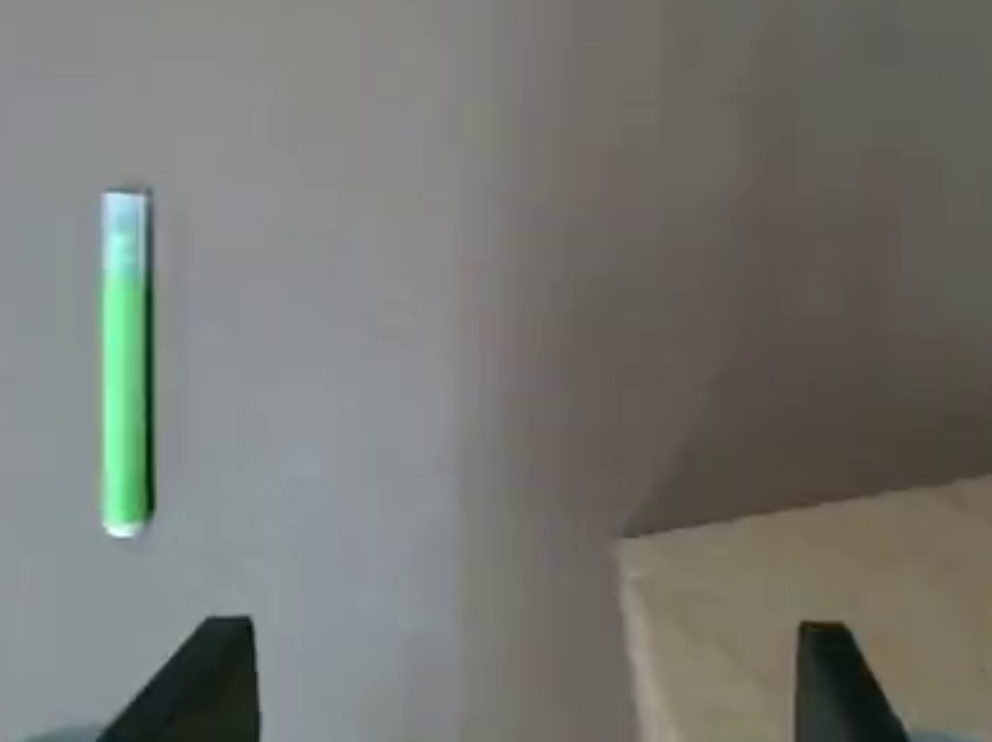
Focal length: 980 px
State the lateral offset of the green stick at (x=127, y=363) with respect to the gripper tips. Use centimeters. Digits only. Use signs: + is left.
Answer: +16.6
